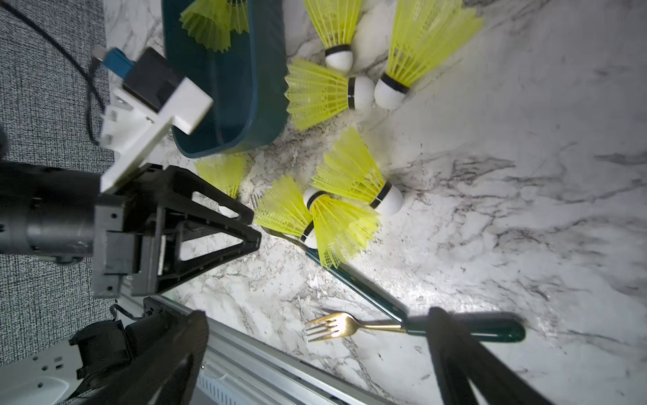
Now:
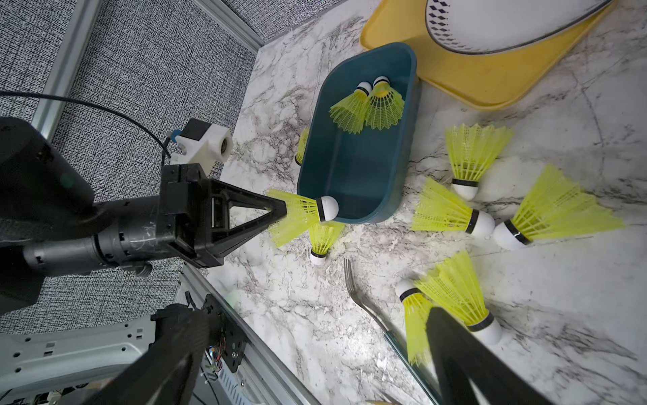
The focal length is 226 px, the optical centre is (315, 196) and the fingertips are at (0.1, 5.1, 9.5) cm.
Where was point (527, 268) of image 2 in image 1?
[414, 121]
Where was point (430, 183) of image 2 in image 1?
[298, 62]
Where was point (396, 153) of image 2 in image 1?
[252, 42]
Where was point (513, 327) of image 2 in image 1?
[413, 187]
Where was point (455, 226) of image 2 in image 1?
[336, 104]
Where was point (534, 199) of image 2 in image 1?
[403, 33]
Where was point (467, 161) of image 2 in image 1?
[328, 19]
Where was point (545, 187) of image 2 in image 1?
[409, 13]
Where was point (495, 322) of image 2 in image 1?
[395, 190]
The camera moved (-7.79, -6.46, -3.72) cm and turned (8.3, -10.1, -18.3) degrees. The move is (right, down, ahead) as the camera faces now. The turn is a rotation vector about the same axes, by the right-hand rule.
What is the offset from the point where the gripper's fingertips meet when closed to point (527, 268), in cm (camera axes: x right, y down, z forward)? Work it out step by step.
Match in image 1: (414, 121)
Lens distortion: small, but non-square pixels can throw off triangulation
Estimated depth ≈ 22.5 cm
Right of the camera ≈ 21.2 cm
Down from the camera ≈ 6.6 cm
Offset = (right, down, depth) − fingertips = (21.2, 6.6, 22.5) − (0.1, 5.1, 9.5) = (21.1, 1.5, 13.0) cm
Would the fingertips close on that exact spot? no
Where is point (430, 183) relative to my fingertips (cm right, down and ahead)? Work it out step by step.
Match in image 1: (298, 62)
Lens distortion: small, but non-square pixels can throw off triangulation
Estimated depth ≈ 26.3 cm
Right of the camera = (x − centre x) × depth ÷ focal length = (430 − 315) × 26.3 ÷ 226 = 13.4 cm
Down from the camera = (y − centre y) × depth ÷ focal length = (183 − 196) × 26.3 ÷ 226 = -1.5 cm
Offset = (right, down, depth) − fingertips = (13.4, -1.5, 26.3) − (0.1, 5.1, 9.5) = (13.3, -6.6, 16.8) cm
Would the fingertips close on that exact spot? no
